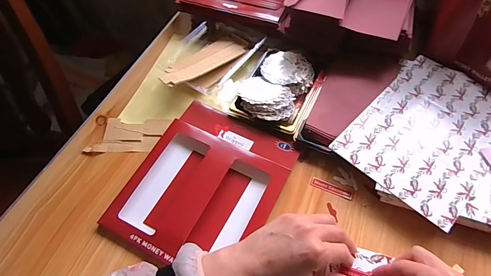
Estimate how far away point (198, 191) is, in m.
0.452
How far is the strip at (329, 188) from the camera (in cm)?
46.3
